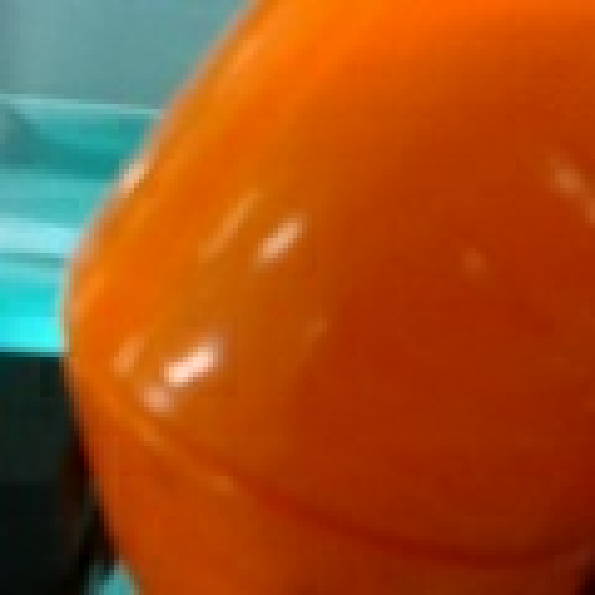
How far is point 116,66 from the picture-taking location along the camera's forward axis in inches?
7.22

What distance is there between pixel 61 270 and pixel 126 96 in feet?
0.246

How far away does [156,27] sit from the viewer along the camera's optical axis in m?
0.177

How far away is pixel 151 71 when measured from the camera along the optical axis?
0.595 ft

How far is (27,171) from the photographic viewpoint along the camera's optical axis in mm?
120

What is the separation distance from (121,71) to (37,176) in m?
0.074

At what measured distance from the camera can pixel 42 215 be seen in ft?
0.403

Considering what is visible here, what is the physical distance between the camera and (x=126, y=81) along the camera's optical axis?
7.25 inches

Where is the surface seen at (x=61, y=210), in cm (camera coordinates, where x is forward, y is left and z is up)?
(12.2, 4.2, 1.8)

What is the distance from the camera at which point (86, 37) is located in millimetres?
182

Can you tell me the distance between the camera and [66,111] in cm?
11.0

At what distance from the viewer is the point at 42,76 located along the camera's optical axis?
188 mm

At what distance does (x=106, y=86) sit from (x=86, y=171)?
0.260ft

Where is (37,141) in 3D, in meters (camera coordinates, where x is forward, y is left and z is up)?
(0.116, 0.043, 0.027)

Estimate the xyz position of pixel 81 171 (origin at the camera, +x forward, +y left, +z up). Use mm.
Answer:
(117, 37, 23)
